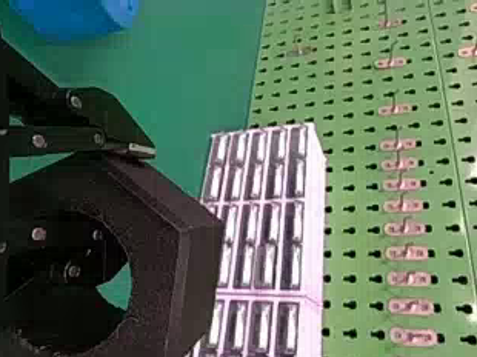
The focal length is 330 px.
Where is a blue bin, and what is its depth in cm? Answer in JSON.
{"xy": [65, 19], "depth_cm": 33.4}
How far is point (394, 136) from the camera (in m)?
0.763
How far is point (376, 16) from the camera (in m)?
0.948
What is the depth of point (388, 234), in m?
0.671
